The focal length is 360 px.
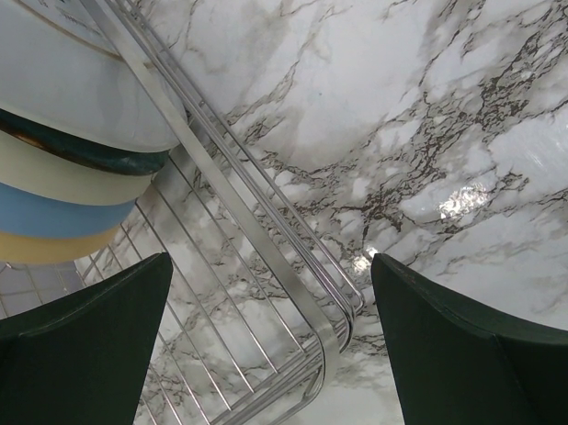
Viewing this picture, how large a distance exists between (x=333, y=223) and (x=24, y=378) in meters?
0.207

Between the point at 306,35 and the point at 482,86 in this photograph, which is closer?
the point at 482,86

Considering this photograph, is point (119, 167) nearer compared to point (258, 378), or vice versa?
point (119, 167)

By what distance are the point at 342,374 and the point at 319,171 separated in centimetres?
14.6

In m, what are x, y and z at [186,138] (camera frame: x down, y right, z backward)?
(-0.037, -0.049, -0.182)

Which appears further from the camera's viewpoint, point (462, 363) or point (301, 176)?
point (301, 176)

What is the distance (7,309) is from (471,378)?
475 mm

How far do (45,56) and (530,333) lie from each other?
21.3 centimetres

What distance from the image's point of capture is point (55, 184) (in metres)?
0.203

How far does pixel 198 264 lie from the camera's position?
32.5 cm

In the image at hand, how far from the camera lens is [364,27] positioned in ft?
0.785

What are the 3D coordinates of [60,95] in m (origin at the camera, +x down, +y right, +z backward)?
(-0.056, -0.107, -0.171)

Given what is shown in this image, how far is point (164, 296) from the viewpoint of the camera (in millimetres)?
145

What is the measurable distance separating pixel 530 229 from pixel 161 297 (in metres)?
0.191

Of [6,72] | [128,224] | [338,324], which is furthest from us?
[128,224]

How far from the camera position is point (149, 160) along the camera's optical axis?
0.234 metres

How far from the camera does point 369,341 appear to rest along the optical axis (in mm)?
242

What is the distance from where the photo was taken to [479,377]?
6.8 cm

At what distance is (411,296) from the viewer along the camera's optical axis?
0.105 m

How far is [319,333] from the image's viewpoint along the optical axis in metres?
0.138

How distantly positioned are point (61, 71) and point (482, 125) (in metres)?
0.225

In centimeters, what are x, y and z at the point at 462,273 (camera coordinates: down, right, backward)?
(3.6, 10.6, -21.2)

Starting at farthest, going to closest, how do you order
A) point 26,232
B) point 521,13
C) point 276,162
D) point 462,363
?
point 276,162 → point 26,232 → point 521,13 → point 462,363
